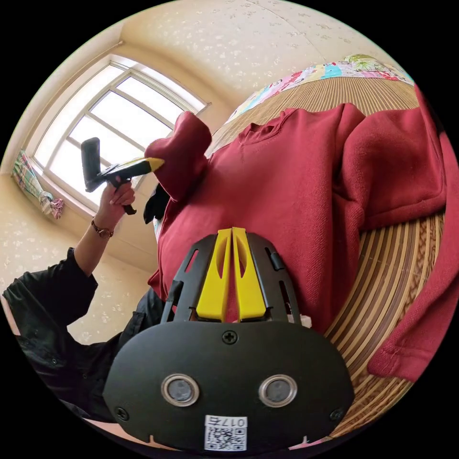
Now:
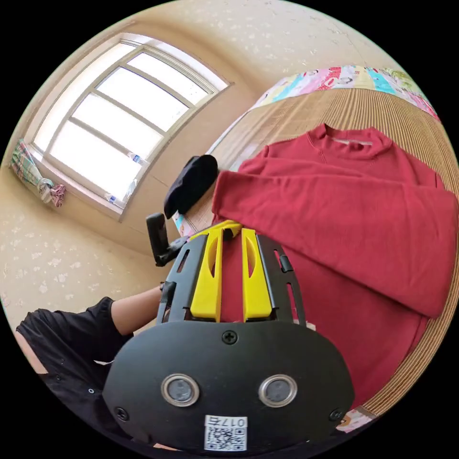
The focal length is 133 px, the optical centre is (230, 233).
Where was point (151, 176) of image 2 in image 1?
[140, 193]
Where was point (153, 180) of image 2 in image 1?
[142, 197]
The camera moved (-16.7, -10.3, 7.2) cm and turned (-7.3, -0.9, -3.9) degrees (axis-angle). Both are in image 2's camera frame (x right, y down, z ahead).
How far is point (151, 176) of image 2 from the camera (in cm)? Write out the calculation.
Match in image 1: (140, 193)
Lens distortion: too large to triangulate
Estimated depth ~ 118.6 cm
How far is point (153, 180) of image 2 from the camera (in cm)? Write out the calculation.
Match in image 1: (142, 197)
Lens distortion: too large to triangulate
Estimated depth ~ 121.3 cm
